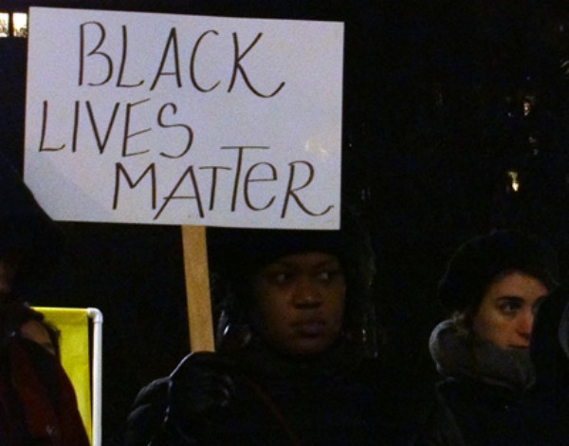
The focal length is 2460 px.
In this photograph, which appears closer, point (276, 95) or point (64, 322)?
point (276, 95)

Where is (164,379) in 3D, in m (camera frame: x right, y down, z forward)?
(-0.21, 0.27, 4.34)

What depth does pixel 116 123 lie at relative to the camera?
187 inches

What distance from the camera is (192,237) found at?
15.6ft

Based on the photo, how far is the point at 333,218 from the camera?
4.72m

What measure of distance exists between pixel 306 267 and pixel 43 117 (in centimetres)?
62

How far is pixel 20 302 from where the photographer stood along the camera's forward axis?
13.5 feet

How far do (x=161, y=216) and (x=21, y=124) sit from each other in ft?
8.02

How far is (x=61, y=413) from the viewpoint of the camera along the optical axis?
4040 millimetres

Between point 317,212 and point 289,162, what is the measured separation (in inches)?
4.4

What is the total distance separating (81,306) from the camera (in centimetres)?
751

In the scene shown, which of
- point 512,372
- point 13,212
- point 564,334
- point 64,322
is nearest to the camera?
point 564,334

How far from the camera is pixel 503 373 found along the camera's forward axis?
189 inches

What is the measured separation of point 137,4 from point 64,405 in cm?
361

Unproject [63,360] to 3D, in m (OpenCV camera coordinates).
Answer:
(-0.52, 0.32, 5.81)

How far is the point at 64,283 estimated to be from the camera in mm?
7546

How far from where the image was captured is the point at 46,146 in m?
4.72

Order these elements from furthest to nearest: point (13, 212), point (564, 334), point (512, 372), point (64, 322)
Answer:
point (64, 322), point (512, 372), point (13, 212), point (564, 334)

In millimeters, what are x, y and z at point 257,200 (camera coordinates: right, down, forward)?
(-52, -43, 4756)

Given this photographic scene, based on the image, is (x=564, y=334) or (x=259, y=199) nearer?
(x=564, y=334)

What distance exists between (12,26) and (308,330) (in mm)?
2976

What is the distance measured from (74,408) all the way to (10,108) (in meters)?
3.08
